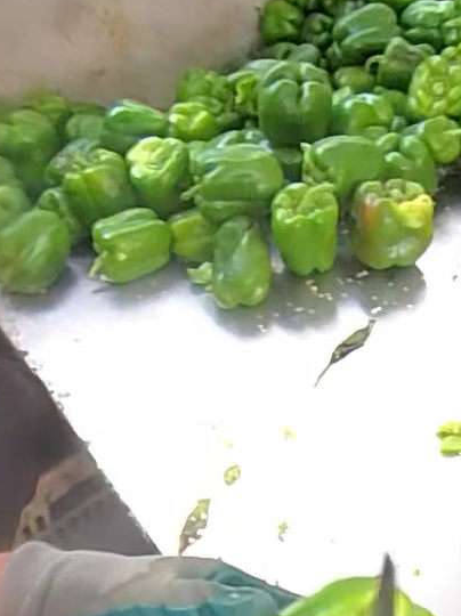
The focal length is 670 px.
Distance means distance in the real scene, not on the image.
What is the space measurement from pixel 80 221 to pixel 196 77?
359 millimetres

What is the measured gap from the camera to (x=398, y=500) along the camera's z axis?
1.741 feet

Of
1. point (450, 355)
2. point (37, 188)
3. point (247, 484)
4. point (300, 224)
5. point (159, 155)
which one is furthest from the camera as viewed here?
point (37, 188)

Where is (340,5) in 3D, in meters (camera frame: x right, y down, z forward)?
(0.202, -0.553, 1.231)

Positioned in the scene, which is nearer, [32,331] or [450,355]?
[450,355]

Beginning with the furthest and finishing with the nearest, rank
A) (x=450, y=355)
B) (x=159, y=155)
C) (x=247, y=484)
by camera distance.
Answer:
1. (x=159, y=155)
2. (x=450, y=355)
3. (x=247, y=484)

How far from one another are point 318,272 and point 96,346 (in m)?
0.27

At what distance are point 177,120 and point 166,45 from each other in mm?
285

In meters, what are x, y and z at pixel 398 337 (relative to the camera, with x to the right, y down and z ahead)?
(0.178, 0.031, 0.694)

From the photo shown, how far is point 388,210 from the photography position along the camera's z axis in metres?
0.75

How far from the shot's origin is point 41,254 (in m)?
0.86

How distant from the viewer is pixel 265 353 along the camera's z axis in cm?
71.2

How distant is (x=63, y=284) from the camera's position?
85.1 centimetres

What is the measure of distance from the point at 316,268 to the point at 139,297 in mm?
217

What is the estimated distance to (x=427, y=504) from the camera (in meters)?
0.52

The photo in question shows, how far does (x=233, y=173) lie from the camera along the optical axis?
0.77 metres

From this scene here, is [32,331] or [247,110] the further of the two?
[247,110]

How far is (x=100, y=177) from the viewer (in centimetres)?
84.6

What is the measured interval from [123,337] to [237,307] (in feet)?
0.43

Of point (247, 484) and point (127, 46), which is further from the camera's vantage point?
point (127, 46)

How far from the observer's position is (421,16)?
108.8 centimetres

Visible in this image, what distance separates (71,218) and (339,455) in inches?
18.95

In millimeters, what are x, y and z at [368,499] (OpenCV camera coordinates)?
(113, 157, 536)
